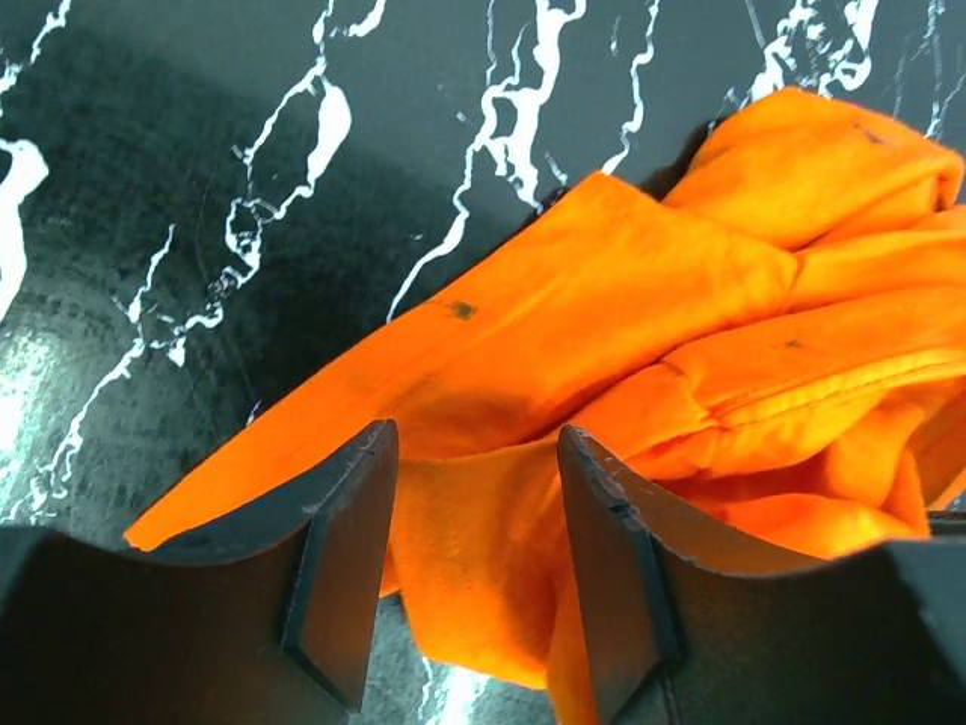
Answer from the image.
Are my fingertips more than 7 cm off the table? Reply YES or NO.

NO

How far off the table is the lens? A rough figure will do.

The camera is at 16 cm.

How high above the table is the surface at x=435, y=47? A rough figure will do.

Its height is 0 cm.

